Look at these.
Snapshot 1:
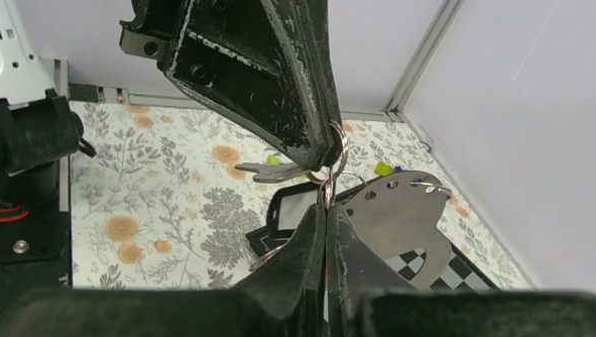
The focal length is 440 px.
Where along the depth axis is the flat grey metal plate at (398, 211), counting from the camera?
approximately 14.7 cm
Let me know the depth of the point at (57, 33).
approximately 71.9 cm
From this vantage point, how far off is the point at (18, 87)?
approximately 44.3 cm
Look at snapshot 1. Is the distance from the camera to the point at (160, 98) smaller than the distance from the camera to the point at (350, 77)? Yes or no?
yes
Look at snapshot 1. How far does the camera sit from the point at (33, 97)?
approximately 45.4 cm
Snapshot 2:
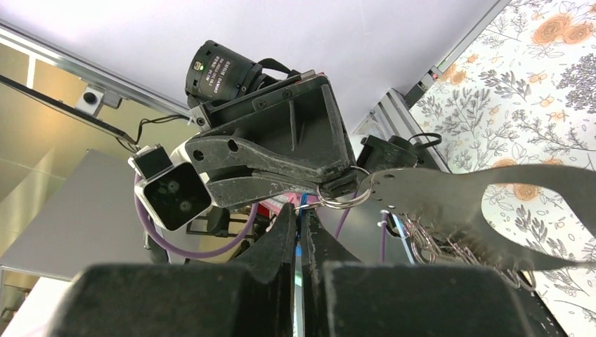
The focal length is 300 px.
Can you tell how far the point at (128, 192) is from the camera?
approximately 225.2 cm
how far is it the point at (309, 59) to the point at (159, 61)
approximately 31.9 cm
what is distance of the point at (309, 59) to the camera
approximately 65.8 cm
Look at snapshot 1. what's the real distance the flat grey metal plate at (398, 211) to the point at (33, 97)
approximately 43.7 cm
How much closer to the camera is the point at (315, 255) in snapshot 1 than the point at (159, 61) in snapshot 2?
54.0 cm
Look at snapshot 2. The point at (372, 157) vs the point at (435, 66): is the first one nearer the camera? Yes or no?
yes
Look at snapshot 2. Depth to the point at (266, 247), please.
approximately 9.0 cm
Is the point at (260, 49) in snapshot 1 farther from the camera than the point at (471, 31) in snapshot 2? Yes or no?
no
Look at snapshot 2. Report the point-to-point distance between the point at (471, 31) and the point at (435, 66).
approximately 8.9 cm
